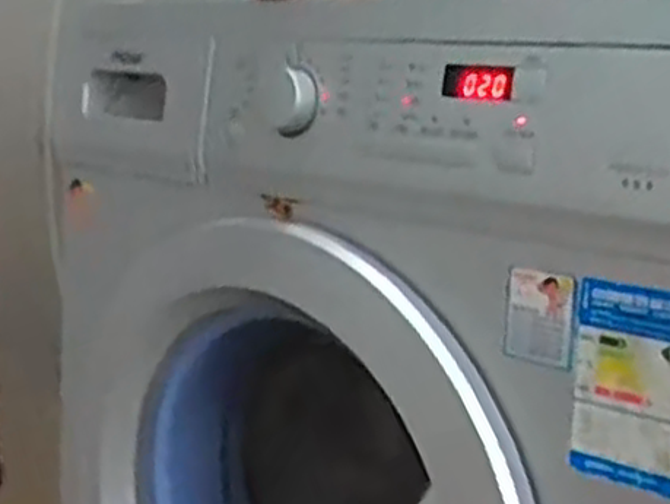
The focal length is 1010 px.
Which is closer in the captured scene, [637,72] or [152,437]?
[637,72]

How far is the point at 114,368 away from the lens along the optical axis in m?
0.826

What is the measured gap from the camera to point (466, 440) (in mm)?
567

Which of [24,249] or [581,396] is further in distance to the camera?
[24,249]

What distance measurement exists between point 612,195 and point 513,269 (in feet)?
0.261

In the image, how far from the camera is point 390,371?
0.596 meters

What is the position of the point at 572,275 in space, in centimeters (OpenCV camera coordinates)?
(12.9, 1.3, 54.0)

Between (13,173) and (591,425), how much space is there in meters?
0.736

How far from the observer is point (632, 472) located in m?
0.529

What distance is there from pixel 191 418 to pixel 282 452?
0.090 metres

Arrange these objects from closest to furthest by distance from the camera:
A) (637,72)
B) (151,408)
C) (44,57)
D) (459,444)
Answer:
(637,72) → (459,444) → (151,408) → (44,57)

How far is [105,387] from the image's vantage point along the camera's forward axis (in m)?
0.831

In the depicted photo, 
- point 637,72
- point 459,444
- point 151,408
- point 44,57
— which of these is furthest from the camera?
point 44,57

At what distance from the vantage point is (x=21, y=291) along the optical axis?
43.16 inches

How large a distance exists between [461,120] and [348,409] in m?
0.379

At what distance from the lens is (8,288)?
1.095m

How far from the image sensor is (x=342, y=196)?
65.6 centimetres

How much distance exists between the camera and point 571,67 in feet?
1.729

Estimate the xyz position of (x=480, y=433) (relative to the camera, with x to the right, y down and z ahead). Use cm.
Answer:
(8.2, 10.2, 56.7)

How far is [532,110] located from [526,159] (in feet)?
0.090

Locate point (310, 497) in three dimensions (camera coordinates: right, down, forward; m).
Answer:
(-0.021, 0.215, 0.896)

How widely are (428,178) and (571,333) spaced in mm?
128

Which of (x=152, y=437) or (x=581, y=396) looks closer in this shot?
(x=581, y=396)
